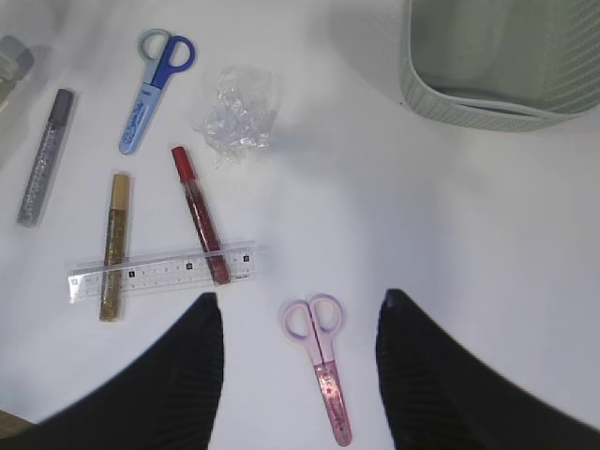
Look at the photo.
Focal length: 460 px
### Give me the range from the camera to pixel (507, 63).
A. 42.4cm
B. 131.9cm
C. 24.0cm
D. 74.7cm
A.

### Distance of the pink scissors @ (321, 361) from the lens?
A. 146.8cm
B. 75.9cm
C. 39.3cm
C.

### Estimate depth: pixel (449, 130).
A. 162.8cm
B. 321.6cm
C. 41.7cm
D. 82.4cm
C.

